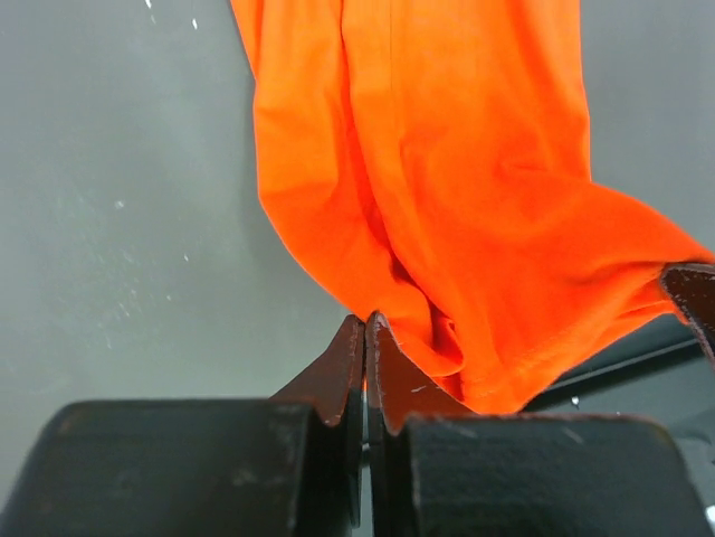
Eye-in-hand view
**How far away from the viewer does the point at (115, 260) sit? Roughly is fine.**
Estimated at 22 centimetres.

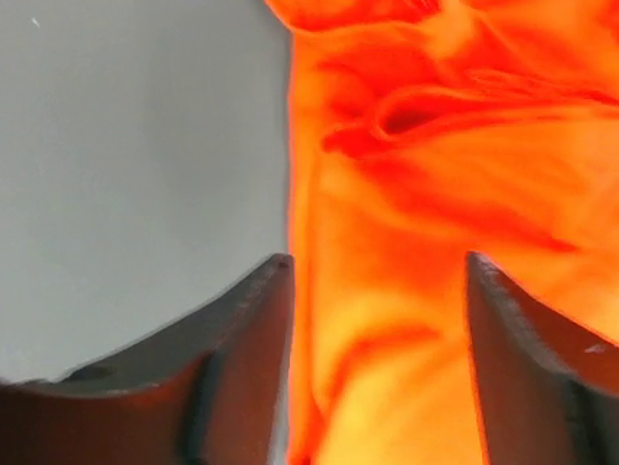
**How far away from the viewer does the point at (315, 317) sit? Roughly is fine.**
Estimated at 25 centimetres.

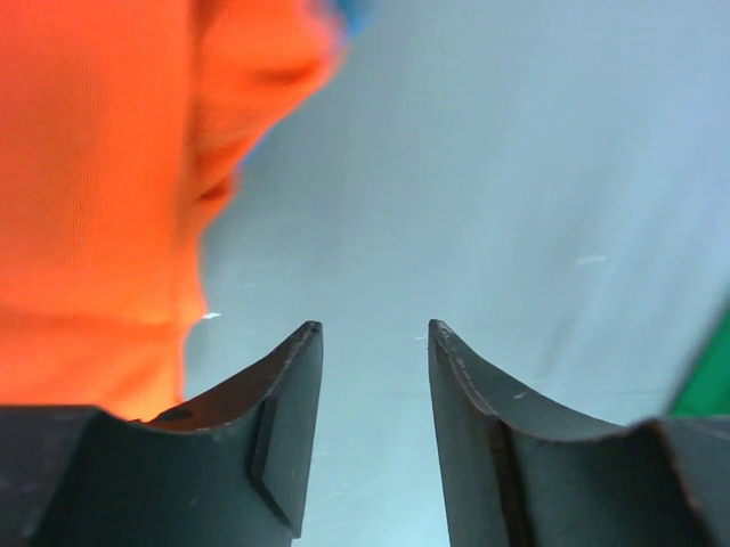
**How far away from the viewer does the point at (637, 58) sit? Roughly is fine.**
Estimated at 27 centimetres.

